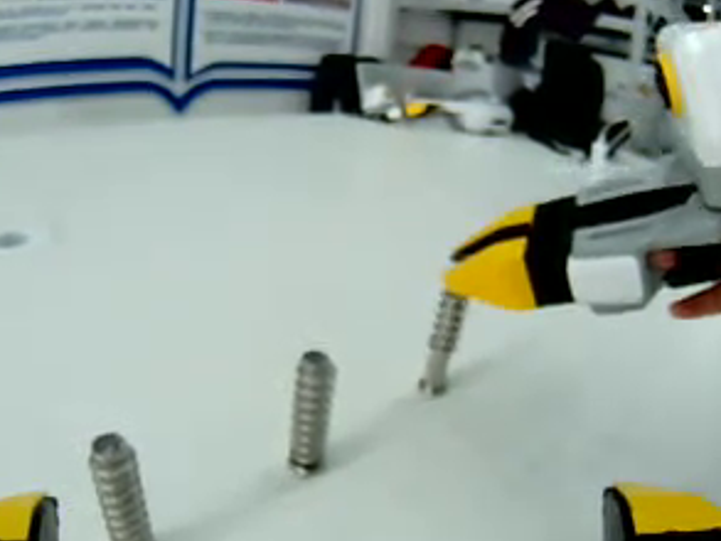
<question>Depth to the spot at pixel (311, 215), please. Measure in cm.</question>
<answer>~53.6 cm</answer>
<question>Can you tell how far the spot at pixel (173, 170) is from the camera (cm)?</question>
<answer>~64.6 cm</answer>
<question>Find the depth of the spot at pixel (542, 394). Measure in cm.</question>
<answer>~28.6 cm</answer>
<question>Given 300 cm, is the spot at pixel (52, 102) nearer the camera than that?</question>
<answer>yes</answer>
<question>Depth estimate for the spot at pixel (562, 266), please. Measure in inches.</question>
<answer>~8.0 in</answer>
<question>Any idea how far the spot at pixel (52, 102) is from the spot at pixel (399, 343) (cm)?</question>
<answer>~204.8 cm</answer>
